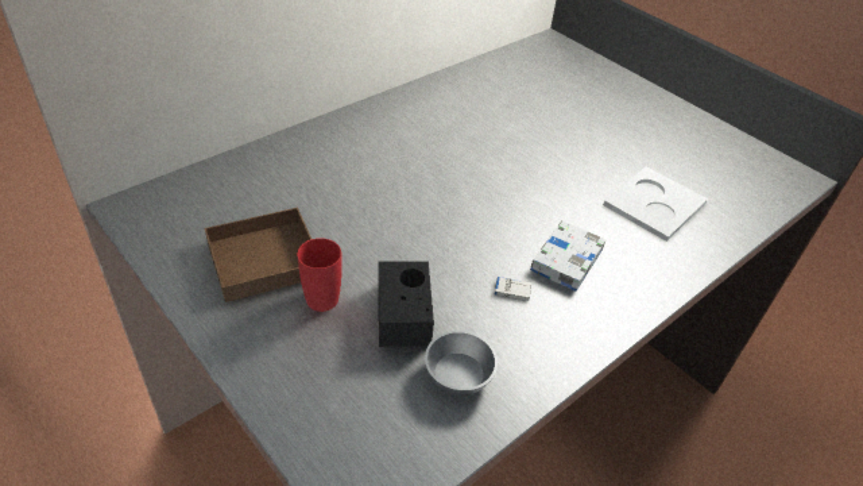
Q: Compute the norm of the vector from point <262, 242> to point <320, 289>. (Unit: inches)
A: about 7.5 inches
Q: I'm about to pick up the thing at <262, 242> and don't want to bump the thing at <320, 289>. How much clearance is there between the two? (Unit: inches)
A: about 0.6 inches
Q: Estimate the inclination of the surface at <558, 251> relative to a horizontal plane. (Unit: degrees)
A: about 0 deg
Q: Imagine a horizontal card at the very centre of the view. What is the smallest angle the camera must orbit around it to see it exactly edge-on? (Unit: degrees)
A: about 44 deg
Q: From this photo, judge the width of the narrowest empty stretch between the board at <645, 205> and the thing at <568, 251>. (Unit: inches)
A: about 4.0 inches
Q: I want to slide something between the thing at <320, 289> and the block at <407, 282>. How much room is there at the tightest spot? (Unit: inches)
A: about 2.1 inches
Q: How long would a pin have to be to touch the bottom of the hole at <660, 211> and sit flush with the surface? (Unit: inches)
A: about 0.2 inches
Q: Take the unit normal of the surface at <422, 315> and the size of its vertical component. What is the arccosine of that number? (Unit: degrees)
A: about 1 deg
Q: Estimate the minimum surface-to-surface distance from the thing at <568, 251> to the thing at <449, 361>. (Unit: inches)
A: about 7.6 inches
